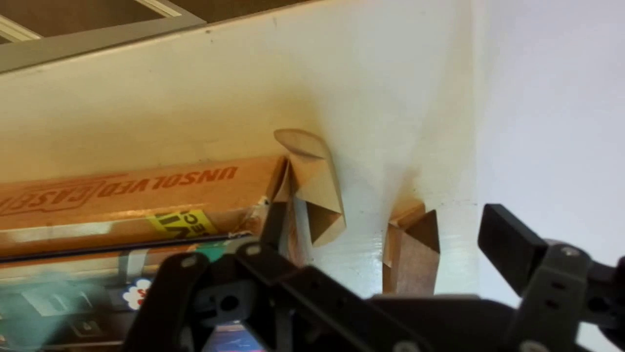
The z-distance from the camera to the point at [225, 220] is 17 centimeters.
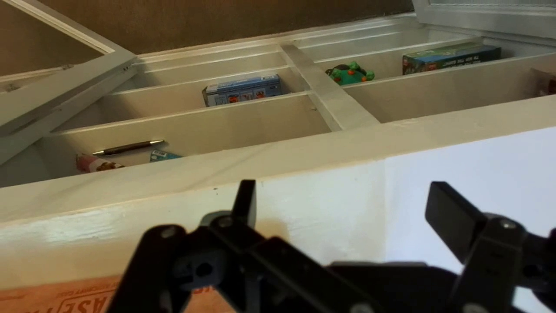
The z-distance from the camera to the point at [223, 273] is 12 centimeters.
